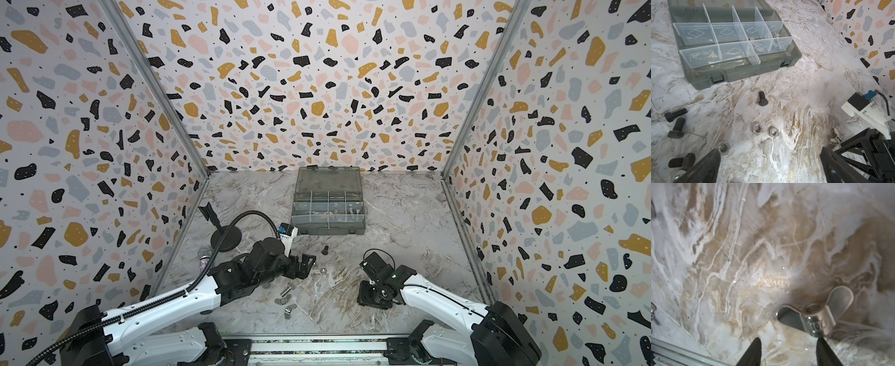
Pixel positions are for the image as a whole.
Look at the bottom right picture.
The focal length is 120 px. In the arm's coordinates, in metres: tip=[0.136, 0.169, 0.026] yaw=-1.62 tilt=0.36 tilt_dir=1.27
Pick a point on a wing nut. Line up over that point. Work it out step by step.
Wing nut: pixel (816, 316)
Where the gripper would land: (795, 327)
Gap right in the picture ≈ 0.019 m
Gap up in the picture ≈ 0.029 m
Picture right, in the arm's axes = (cos(yaw), sin(yaw)) = (cos(-1.62), sin(-1.62)) = (-0.049, -0.999)
Picture up, in the arm's axes = (-sin(yaw), cos(yaw)) = (0.999, -0.049)
Move = gap right * picture right + gap up * picture up = 0.019 * (-0.049, -0.999) + 0.029 * (0.999, -0.049) = (0.028, -0.020) m
Target = tip + move = (0.136, 0.169) + (0.028, -0.020) = (0.164, 0.149) m
Distance to move = sqrt(0.028^2 + (-0.020)^2) = 0.034 m
Lined up to begin with (within 0.02 m)? 0.034 >= 0.02, so no
